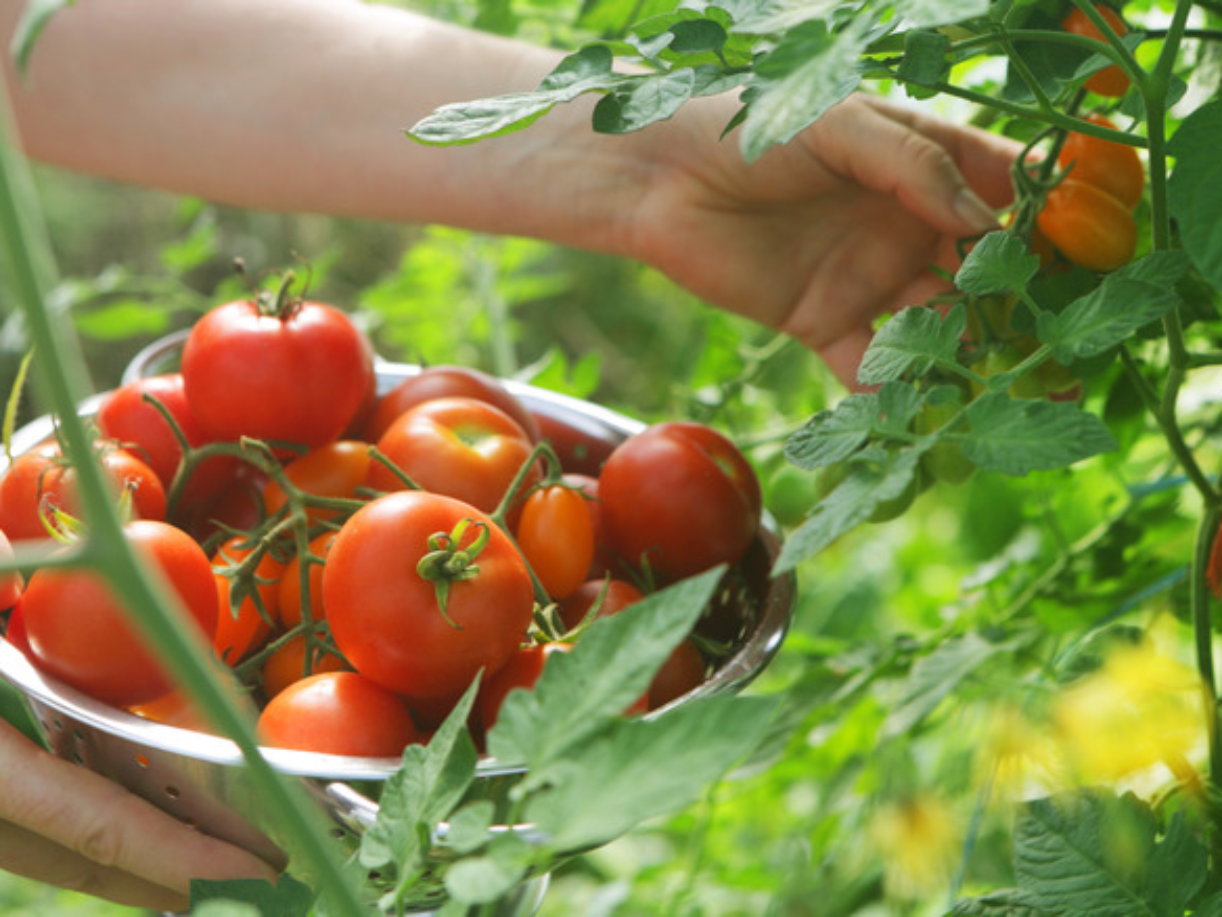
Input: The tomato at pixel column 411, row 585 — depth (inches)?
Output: 26.7in
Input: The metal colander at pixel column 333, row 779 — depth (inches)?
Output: 24.2in
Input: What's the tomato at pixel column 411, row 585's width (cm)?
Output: 6.7cm
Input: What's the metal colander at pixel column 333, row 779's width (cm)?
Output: 23.2cm
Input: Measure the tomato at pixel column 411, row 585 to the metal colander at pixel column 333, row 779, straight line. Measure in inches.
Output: 3.3in
